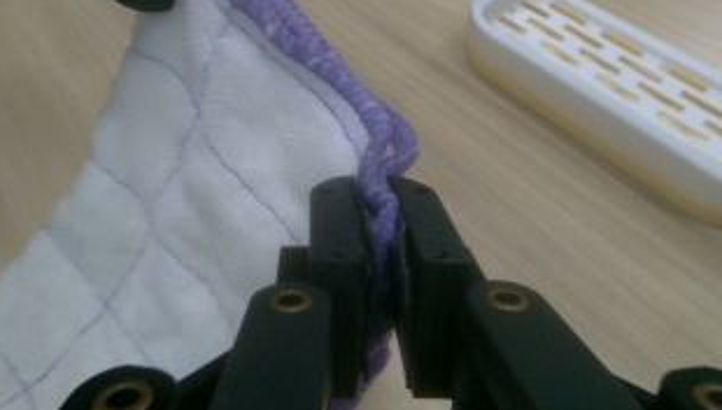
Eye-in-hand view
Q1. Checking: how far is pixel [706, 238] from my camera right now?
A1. Approx. 213 mm.

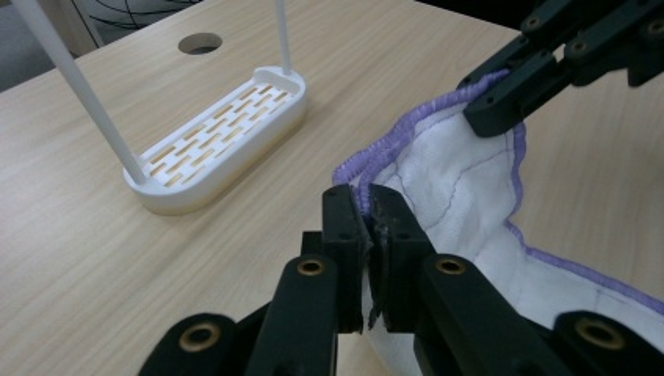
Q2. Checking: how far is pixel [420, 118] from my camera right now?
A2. Approx. 132 mm.

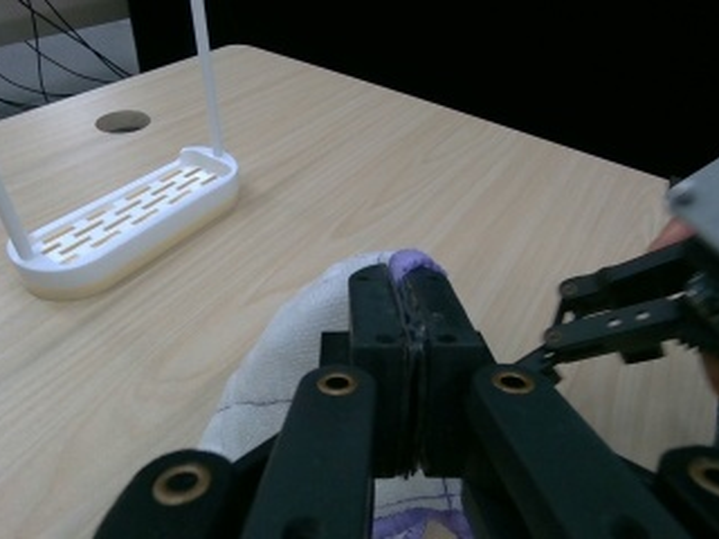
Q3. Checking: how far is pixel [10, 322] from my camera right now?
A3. Approx. 274 mm.

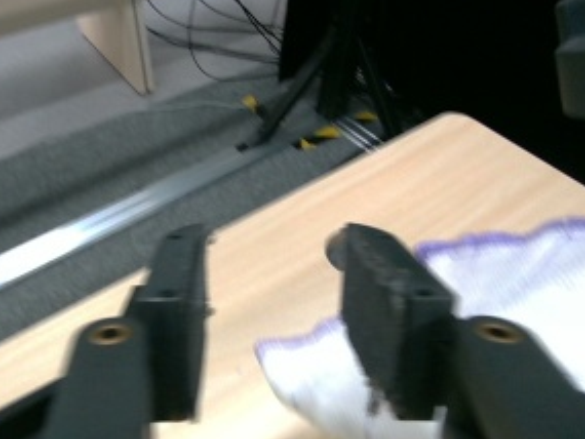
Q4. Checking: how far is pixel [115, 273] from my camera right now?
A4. Approx. 1057 mm.

